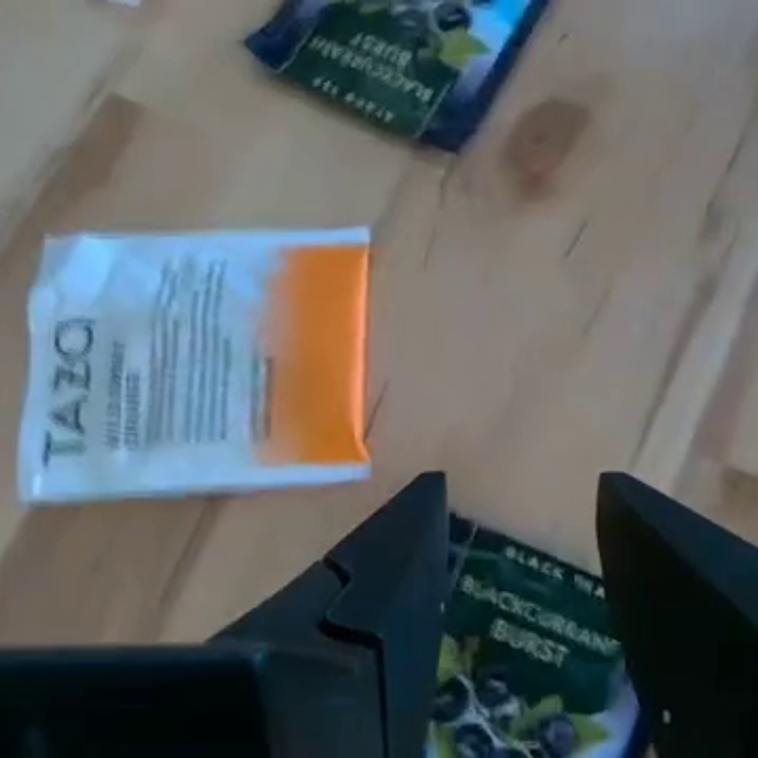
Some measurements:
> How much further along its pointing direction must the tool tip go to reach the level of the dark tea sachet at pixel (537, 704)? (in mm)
16 millimeters
